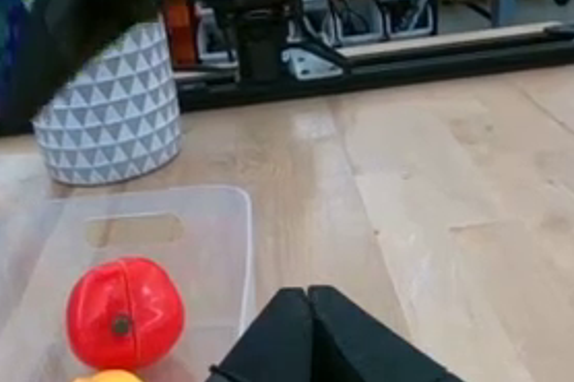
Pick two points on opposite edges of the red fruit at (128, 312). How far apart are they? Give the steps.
True size: about 5.5 cm
Endpoints: (67, 312), (182, 312)
Size in the image = 182 - 67 = 115 px
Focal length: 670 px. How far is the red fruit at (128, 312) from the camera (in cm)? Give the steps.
Distance from the camera = focal length * true size / size in the image = 670 * 5.5 / 115 = 32.0 cm
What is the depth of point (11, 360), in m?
0.373
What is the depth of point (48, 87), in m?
0.245
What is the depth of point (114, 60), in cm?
53.4
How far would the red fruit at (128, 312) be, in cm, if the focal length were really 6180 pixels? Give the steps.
Distance from the camera = focal length * true size / size in the image = 6180 * 5.5 / 115 = 295.6 cm
